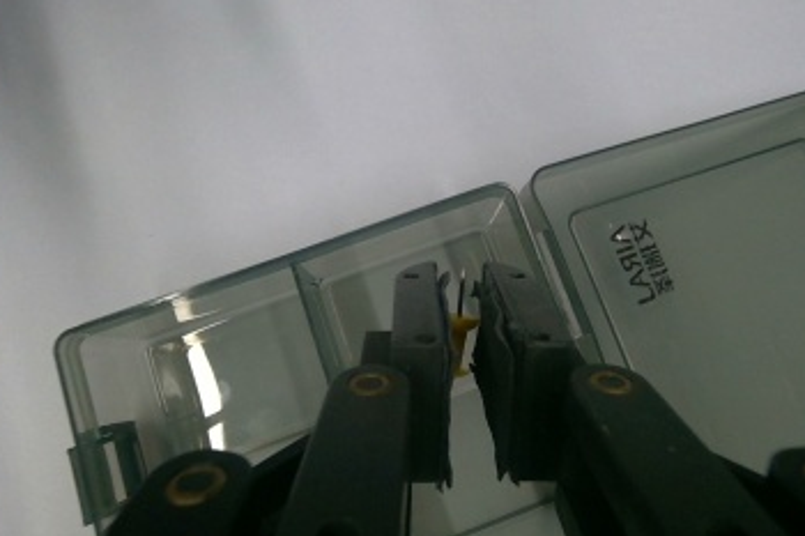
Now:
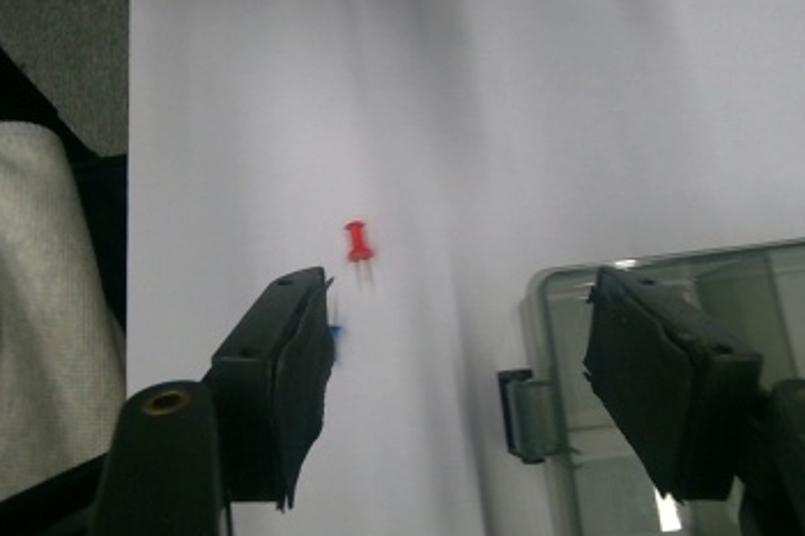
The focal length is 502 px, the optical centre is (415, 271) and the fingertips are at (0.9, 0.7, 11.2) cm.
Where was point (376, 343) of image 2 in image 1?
[1, 422]
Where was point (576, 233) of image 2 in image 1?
[189, 265]
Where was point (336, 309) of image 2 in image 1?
out of view
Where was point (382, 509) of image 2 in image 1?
out of view
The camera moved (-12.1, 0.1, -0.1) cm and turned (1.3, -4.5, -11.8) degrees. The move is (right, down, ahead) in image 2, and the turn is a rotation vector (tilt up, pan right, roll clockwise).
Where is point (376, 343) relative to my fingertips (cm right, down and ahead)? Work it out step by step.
Match in image 1: (1, 422)
Lens distortion: small
Without the rotation = (1, 422) rotated by (-1.3, 4.5, 11.8) degrees = (40, 346)
Disparity in x = 40 − 376 = -336 px
Pixels from centre = 40 − 415 = -375 px
Depth = (focal length × move right − pixels from centre × move ahead) ÷ disparity = (502 × (-12.1) − (-375) × (-0.1)) ÷ (-336) = (-6074.2 − 37.5) ÷ (-336) = -6111.7 ÷ (-336) = 18.2 cm
Right of the camera = (x − centre x) × depth ÷ focal length = (376 − 415) × 18.2 ÷ 502 = -1.4 cm
Down from the camera = (y − centre y) × depth ÷ focal length = (343 − 271) × 18.2 ÷ 502 = 2.6 cm
Offset = (right, down, depth) − fingertips = (-1.4, 2.6, 18.2) − (0.9, 0.7, 11.2) = (-2.3, 1.9, 7.0) cm
Between the fingers? no
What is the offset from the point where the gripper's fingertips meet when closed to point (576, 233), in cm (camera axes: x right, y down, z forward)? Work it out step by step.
Match in image 1: (189, 265)
Lens distortion: small
Without the rotation = (189, 265) rotated by (-1.3, 4.5, 11.8) degrees = (239, 236)
Disparity in x = 239 − 576 = -337 px
Pixels from centre = 239 − 415 = -176 px
Depth = (focal length × move right − pixels from centre × move ahead) ÷ disparity = (502 × (-12.1) − (-176) × (-0.1)) ÷ (-337) = (-6074.2 − 17.6) ÷ (-337) = -6091.8 ÷ (-337) = 18.1 cm
Right of the camera = (x − centre x) × depth ÷ focal length = (576 − 415) × 18.1 ÷ 502 = 5.8 cm
Down from the camera = (y − centre y) × depth ÷ focal length = (233 − 271) × 18.1 ÷ 502 = -1.4 cm
Offset = (right, down, depth) − fingertips = (5.8, -1.4, 18.1) − (0.9, 0.7, 11.2) = (4.9, -2.1, 6.9) cm
Between the fingers? no
